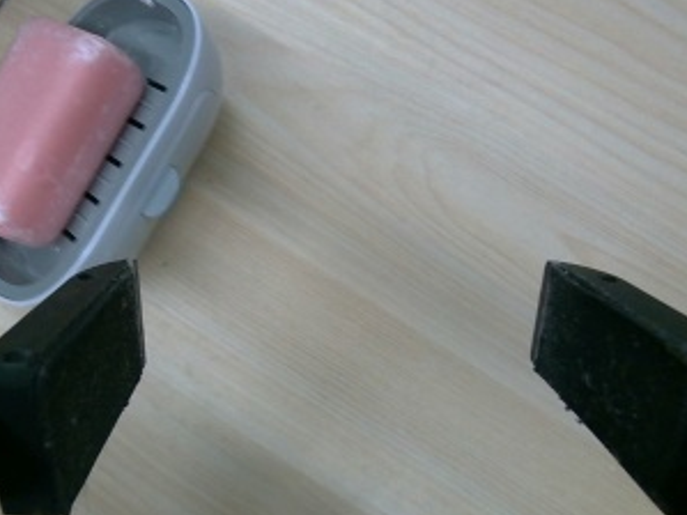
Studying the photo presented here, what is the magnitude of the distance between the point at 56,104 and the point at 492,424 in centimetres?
21.9

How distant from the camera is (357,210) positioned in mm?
226

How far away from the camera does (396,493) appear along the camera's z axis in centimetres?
22.7

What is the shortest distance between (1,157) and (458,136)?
0.602 ft

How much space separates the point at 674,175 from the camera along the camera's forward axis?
230mm

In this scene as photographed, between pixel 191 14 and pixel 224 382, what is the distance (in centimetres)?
15.3

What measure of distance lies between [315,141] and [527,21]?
0.352ft

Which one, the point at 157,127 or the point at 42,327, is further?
the point at 157,127

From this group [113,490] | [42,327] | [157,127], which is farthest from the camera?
[113,490]

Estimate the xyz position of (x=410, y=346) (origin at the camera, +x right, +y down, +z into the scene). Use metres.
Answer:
(0.029, 0.039, 0.227)

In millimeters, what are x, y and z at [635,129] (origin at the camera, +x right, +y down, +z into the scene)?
(126, -56, 229)

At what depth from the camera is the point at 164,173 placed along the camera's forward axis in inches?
7.17

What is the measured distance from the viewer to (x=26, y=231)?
173 millimetres

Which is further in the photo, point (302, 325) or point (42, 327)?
point (302, 325)

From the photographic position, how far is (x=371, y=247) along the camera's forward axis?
22.6 centimetres

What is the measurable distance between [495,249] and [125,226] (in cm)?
15.6

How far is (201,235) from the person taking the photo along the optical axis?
223mm

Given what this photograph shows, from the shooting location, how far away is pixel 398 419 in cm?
22.7

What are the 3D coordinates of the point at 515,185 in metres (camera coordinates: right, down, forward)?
(0.075, -0.032, 0.227)

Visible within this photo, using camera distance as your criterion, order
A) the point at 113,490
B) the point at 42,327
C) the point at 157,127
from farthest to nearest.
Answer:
1. the point at 113,490
2. the point at 157,127
3. the point at 42,327

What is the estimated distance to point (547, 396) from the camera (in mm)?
229

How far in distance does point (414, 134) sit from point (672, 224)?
11.8cm
